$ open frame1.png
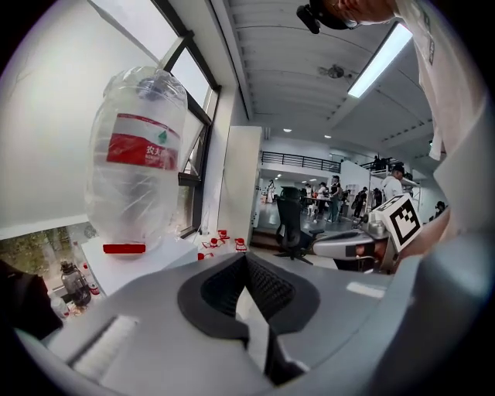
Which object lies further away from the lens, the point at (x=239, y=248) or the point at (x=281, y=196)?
point at (x=281, y=196)

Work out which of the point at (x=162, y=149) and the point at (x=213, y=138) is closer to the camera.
point at (x=162, y=149)

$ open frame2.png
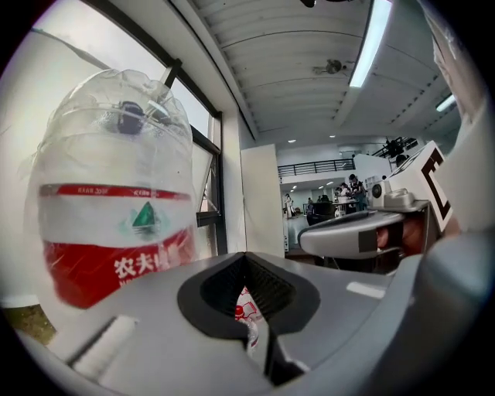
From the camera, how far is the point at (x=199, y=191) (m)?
1.29

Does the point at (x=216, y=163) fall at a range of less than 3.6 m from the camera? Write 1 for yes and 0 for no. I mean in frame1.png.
1

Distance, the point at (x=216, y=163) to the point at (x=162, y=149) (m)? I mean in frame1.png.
1.27

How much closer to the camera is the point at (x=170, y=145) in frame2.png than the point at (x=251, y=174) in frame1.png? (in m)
1.25

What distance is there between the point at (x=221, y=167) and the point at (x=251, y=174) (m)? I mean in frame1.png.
0.38

